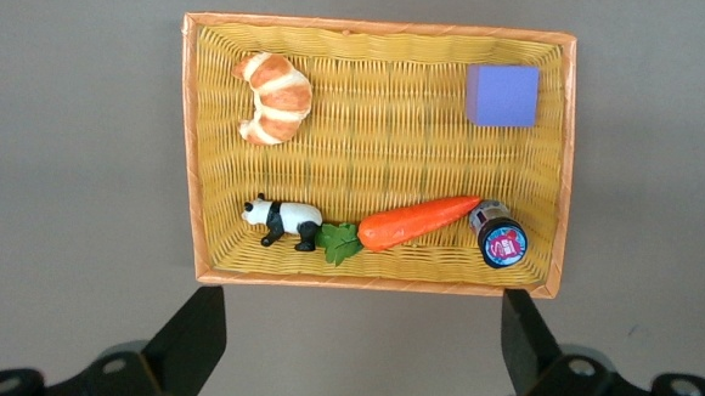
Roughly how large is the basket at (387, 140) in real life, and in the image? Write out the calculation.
Physical span ≈ 39.5 cm
Opposite edges: (186, 146), (572, 163)
Span in pixels = √((572 - 186)² + (163 - 146)²) = 386 px
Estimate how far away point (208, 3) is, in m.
0.521
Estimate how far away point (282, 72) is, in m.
0.485
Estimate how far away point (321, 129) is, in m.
0.538
